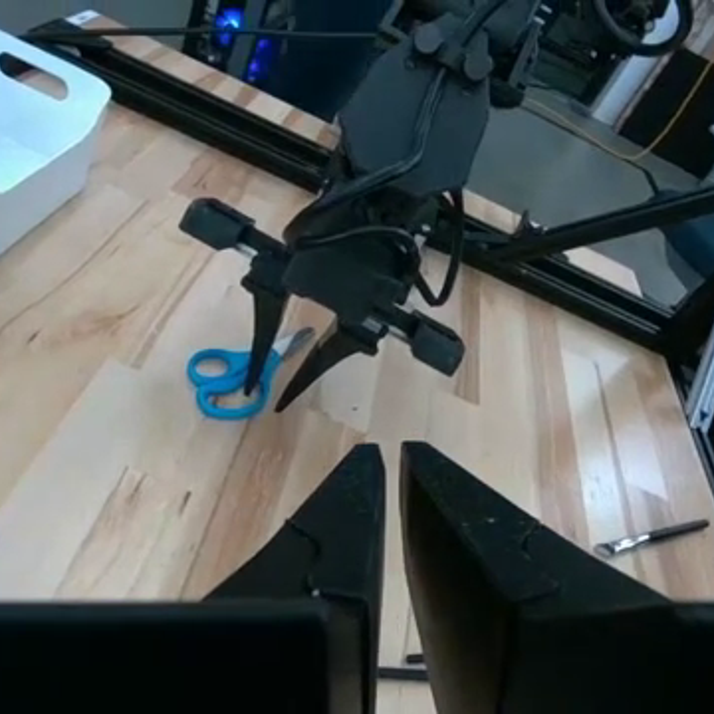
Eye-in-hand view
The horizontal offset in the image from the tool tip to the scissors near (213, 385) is 3.6 in left.
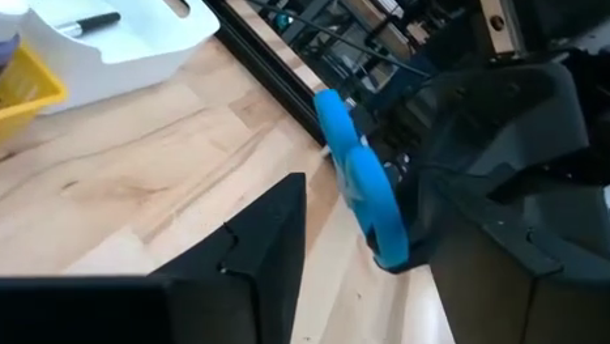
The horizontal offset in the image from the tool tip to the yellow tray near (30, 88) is 7.8 in left.
